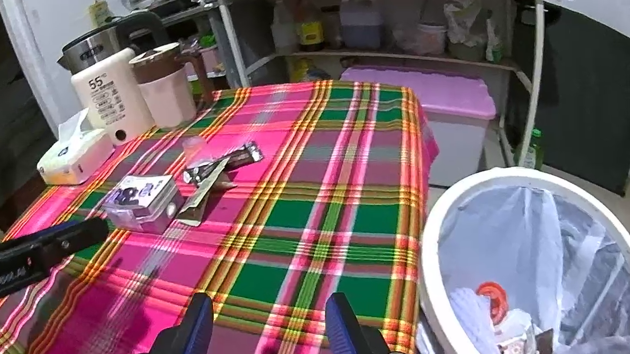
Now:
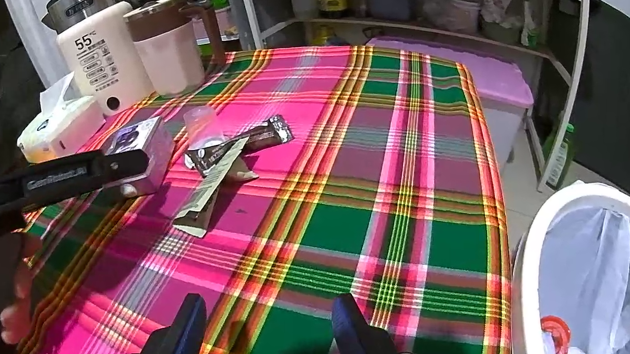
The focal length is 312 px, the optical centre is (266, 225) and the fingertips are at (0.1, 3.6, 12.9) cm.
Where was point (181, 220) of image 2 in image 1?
[183, 214]
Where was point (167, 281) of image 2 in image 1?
[173, 256]
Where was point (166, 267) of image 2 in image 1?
[172, 246]
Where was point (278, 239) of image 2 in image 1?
[250, 223]
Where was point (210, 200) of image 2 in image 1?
[203, 201]
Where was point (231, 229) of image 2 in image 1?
[217, 220]
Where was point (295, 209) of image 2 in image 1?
[262, 204]
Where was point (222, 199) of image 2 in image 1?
[211, 201]
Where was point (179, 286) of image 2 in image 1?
[180, 258]
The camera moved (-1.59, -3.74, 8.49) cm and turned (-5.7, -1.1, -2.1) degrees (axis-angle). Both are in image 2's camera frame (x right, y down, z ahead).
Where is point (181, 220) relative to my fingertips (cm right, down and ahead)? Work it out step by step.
In image 1: (183, 214)
Lens distortion: small
Corrected for the turn = (183, 214) rotated by (5.7, 1.1, 2.1) degrees = (190, 180)
Disparity in y = 180 - 220 = -40 px
Pixels from centre = 180 - 225 = -45 px
Depth = (focal length * move down - pixels from centre * move ahead) / disparity = (312 * (-3.74) - (-45) * 8.49) / (-40) = (-1166.88 - (-382.05)) / (-40) = -784.83 / (-40) = 19.6 cm
Right of the camera = (x - centre x) * depth / focal length = (181 - 266) * 19.6 / 312 = -5.3 cm
Down from the camera = (y - centre y) * depth / focal length = (220 - 225) * 19.6 / 312 = -0.3 cm
Offset = (right, down, depth) - fingertips = (-5.3, -0.3, 19.6) - (0.1, 3.6, 12.9) = (-5.4, -3.9, 6.7) cm
Between the fingers? no
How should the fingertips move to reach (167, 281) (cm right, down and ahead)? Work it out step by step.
In image 1: (173, 256)
Lens distortion: small
Corrected for the turn = (173, 256) rotated by (5.7, 1.1, 2.1) degrees = (179, 222)
Disparity in y = 222 - 281 = -59 px
Pixels from centre = 222 - 225 = -3 px
Depth = (focal length * move down - pixels from centre * move ahead) / disparity = (312 * (-3.74) - (-3) * 8.49) / (-59) = (-1166.88 - (-25.47)) / (-59) = -1141.41 / (-59) = 19.3 cm
Right of the camera ≈ -6.4 cm
Down from the camera ≈ 3.7 cm
Offset = (right, down, depth) - fingertips = (-6.4, 3.7, 19.3) - (0.1, 3.6, 12.9) = (-6.5, 0.1, 6.4) cm
Between the fingers? no
